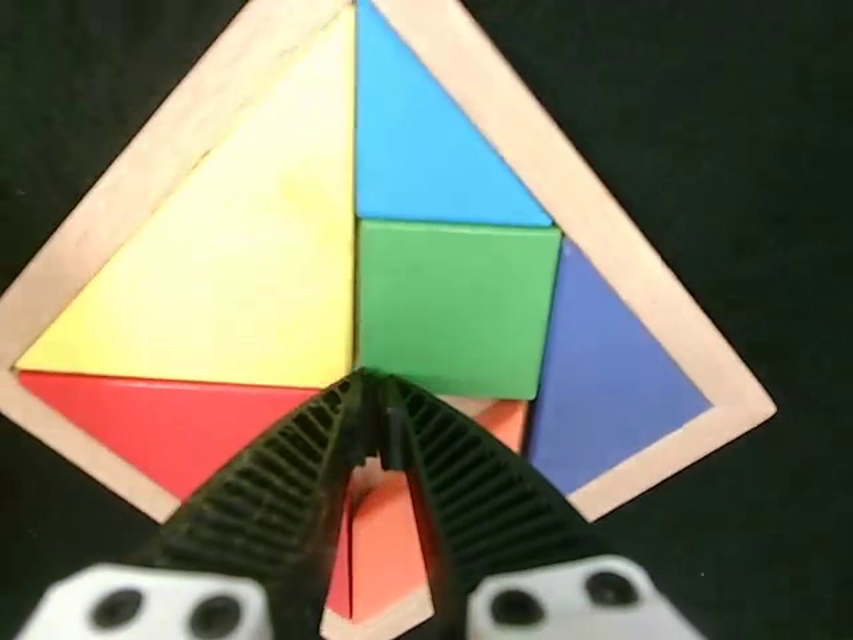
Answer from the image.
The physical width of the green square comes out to 0.039 meters.
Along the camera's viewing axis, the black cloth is 0.109 meters out.
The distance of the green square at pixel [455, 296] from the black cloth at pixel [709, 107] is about 0.058 meters.
